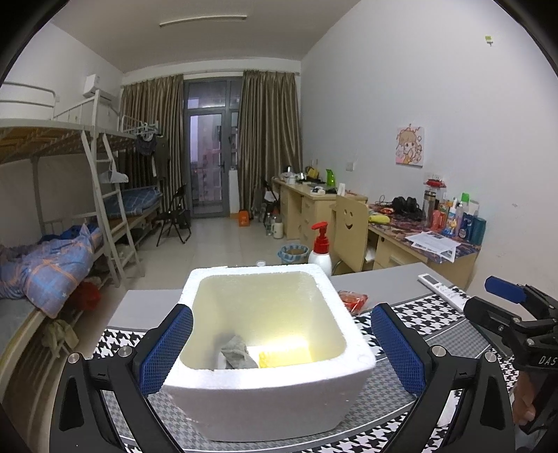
Which one is closer to the lens, point (338, 99) or the grey cloth located at (237, 354), in this image?
grey cloth located at (237, 354)

How far back from the white styrofoam box located at (272, 353) is point (456, 321) along the optical axis, in cm? Number only.
4.8

Report the depth value at point (389, 340). (in cm) Number only.
7.8

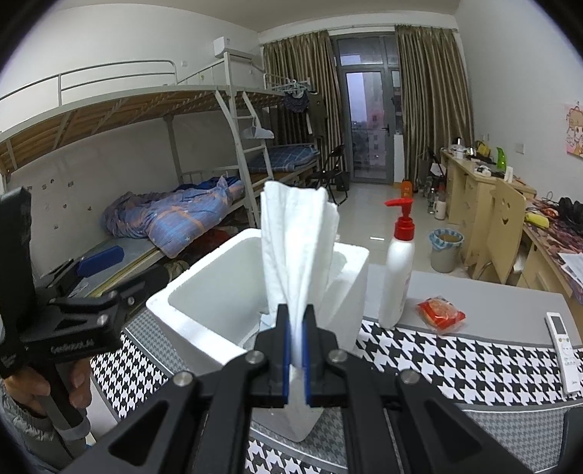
Which one is closer to the lens, the red snack packet located at (441, 315) or the folded white paper towel located at (296, 254), in this image?
folded white paper towel

How far back from point (102, 305) is point (109, 138) along the optical axis, in cm? Number only.
144.2

Report the depth value at point (363, 86). (in cm) Number only.
296.8

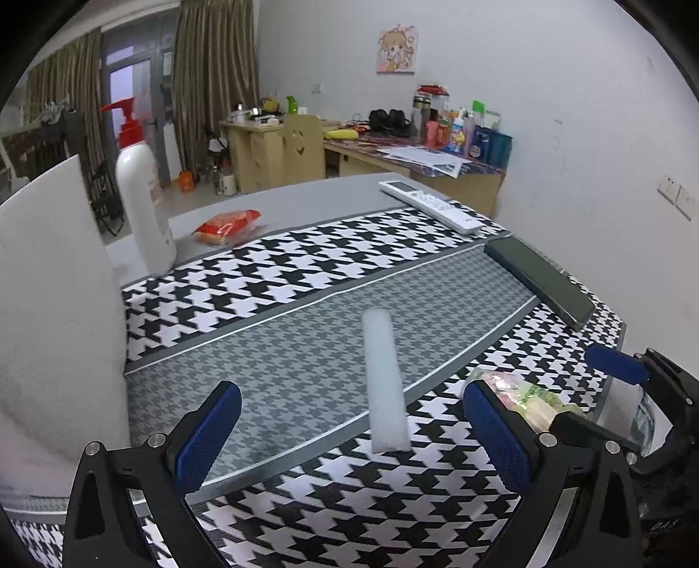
Which one is closer to the lens, the red snack pack located at (227, 224) or the green tissue pack located at (526, 395), in this image?
green tissue pack

Report the depth value at the white foam stick located at (384, 380). (in cm) Number only.
15.8

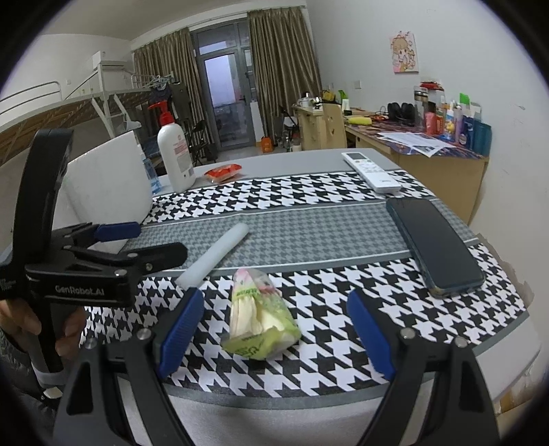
Which one is closer to the lens, the remote located at (372, 171) or point (208, 240), in this image?
point (208, 240)

Report the depth value at the red snack pack located at (223, 171). (in cm) Number only.
38.3

